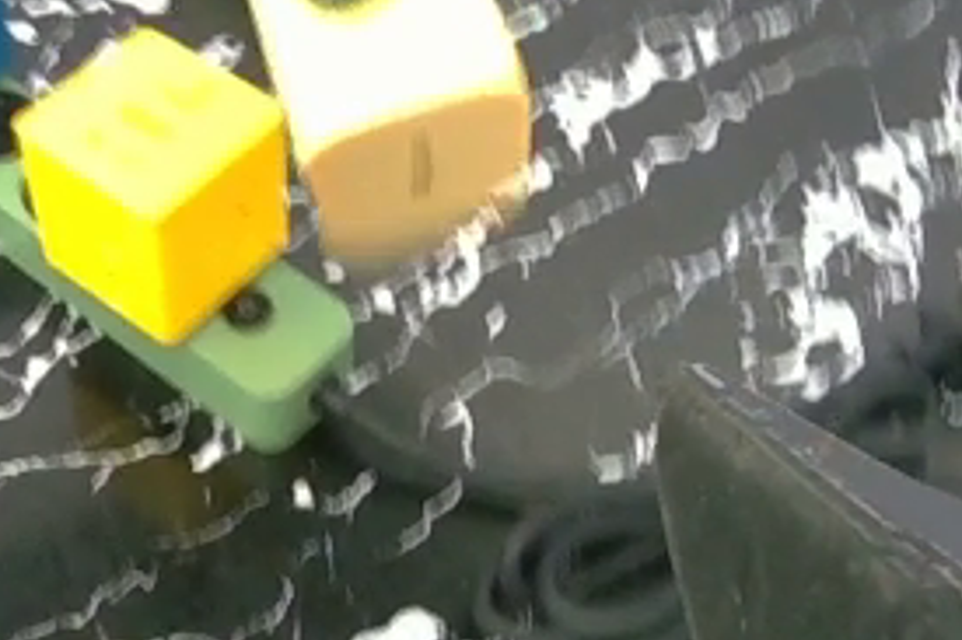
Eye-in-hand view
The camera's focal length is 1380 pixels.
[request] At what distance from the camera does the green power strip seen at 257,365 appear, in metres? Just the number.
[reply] 0.42
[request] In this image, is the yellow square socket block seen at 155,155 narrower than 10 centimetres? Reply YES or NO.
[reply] YES
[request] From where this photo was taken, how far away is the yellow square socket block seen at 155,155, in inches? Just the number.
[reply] 16
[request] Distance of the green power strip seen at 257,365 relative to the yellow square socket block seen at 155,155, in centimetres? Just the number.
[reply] 7
